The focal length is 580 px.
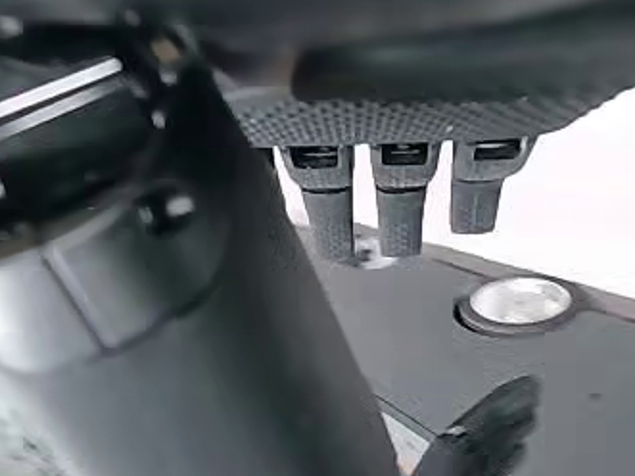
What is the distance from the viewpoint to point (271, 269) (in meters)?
0.07

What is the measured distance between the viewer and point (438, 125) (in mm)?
85

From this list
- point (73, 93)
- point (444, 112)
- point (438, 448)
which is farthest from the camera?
point (438, 448)

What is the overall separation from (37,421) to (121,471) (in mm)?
11

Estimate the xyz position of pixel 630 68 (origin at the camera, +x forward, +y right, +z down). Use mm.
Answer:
(64, 33, -18)

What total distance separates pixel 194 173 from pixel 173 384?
0.02 meters

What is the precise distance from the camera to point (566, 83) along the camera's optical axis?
0.07 m

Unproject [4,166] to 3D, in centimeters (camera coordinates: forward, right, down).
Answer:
(5.7, -2.9, -0.7)

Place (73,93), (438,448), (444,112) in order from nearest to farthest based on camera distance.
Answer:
(73,93)
(444,112)
(438,448)

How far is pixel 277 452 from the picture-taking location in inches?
2.70

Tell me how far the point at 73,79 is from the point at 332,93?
0.091ft

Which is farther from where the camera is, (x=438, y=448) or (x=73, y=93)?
(x=438, y=448)

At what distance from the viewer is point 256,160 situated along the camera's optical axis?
0.220ft

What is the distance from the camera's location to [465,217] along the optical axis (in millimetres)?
157

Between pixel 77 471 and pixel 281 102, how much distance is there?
50 mm

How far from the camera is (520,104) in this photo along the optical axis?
2.93 inches

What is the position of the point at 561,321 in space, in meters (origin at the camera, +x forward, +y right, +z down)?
(0.845, 0.362, 0.123)

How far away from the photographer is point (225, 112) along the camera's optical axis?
0.209 ft

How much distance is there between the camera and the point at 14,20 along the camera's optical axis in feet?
0.17

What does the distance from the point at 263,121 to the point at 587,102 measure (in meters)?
0.04

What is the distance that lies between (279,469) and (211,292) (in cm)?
2.5

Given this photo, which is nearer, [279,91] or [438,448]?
[279,91]
